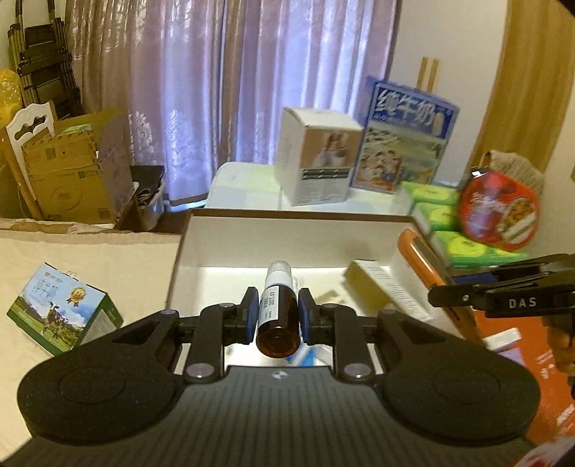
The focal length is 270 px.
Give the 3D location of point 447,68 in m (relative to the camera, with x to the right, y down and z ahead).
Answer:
(0.635, -0.605, 0.732)

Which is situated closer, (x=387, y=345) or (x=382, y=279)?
(x=387, y=345)

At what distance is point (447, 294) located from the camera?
190 millimetres

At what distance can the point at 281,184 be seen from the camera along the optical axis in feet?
2.01

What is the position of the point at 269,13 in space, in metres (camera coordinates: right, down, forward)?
(-0.052, -1.062, 1.017)

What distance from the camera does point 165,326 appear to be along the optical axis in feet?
0.27

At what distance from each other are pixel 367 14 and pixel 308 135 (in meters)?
1.16

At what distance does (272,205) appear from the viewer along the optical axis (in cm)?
57.0

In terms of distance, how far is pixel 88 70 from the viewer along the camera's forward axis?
1.09 meters

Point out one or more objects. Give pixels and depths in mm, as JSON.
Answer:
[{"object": "white product box", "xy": [316, 155], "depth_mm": 506}, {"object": "green milk carton", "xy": [65, 309], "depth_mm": 447}, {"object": "open white box", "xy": [252, 234], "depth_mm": 380}, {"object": "blue milk carton", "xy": [406, 137], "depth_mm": 561}, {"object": "brown spray bottle", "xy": [279, 316], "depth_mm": 115}]

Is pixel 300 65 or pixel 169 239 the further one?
pixel 300 65

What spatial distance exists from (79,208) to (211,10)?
1.12 meters

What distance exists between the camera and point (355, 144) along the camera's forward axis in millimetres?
514

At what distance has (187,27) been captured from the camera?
103.8 cm

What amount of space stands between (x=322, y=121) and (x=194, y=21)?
3.724ft

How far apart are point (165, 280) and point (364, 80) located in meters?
1.40

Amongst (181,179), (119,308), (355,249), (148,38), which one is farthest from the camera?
(181,179)

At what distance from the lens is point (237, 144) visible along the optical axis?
146.3cm
